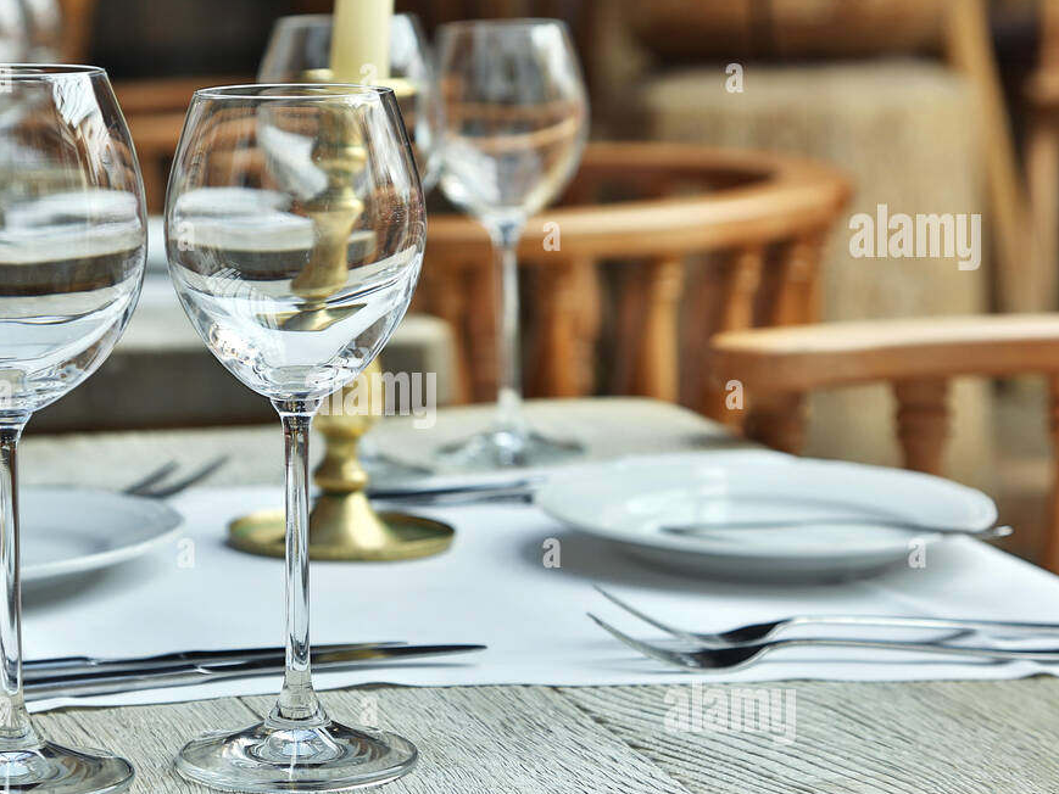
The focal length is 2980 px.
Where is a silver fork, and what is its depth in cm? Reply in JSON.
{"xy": [757, 649], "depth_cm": 101.0}
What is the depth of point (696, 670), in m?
1.010
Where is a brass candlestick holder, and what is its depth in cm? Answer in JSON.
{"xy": [347, 404], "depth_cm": 119.4}
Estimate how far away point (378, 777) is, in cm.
91.9
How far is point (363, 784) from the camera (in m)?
0.915
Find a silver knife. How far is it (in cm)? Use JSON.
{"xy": [37, 667], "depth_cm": 101.3}
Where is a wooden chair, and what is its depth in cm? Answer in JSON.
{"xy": [640, 269], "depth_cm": 189.5}
